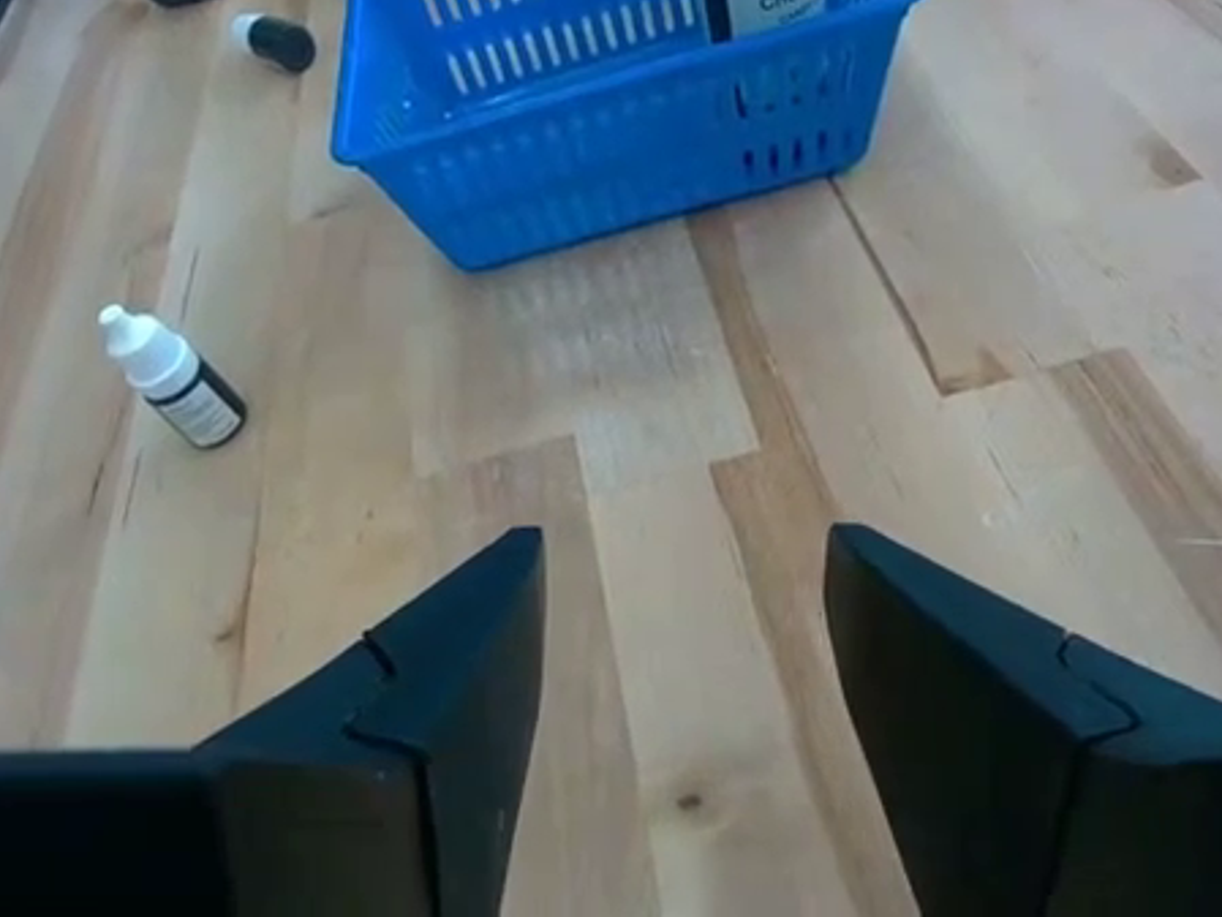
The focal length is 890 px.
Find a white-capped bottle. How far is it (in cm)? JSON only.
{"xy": [186, 390], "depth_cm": 23.6}
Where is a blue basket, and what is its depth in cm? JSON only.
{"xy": [551, 115], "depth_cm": 22.0}
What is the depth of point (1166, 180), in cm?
23.2
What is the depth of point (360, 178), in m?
0.315
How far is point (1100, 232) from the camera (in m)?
0.227
